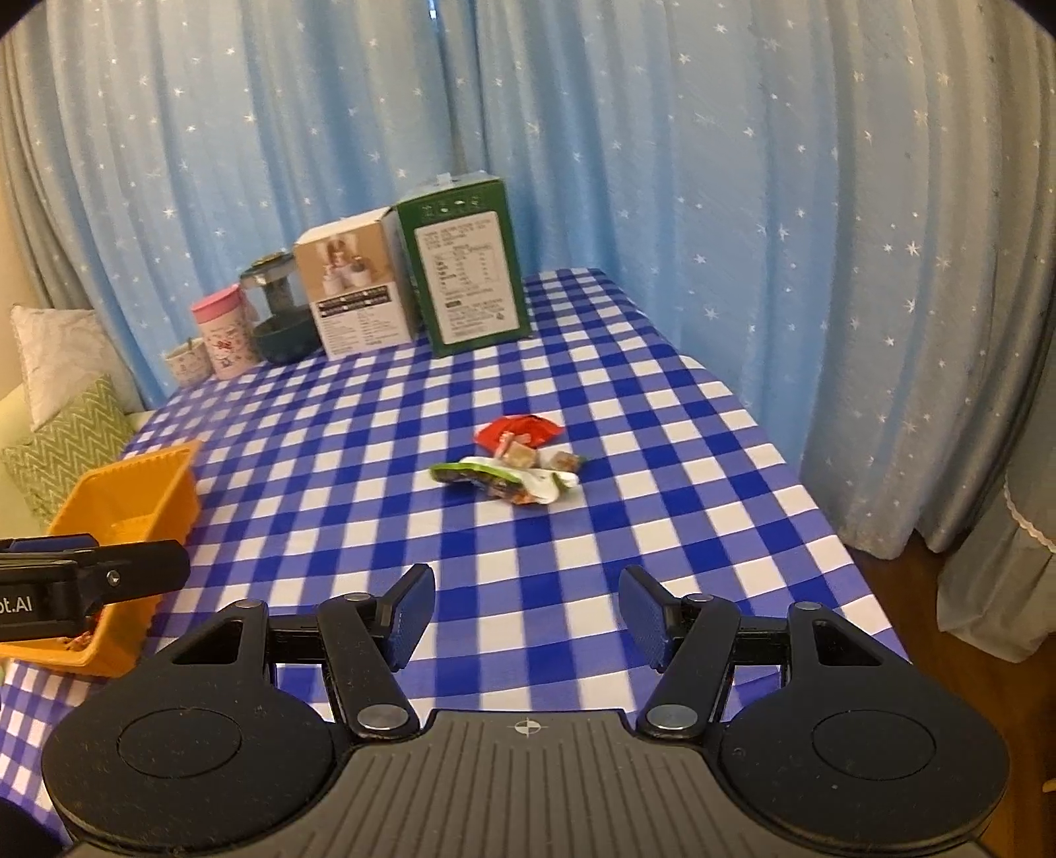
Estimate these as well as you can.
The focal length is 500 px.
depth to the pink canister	67 centimeters
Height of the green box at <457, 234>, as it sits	20 centimeters
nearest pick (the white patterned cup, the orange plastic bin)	The orange plastic bin
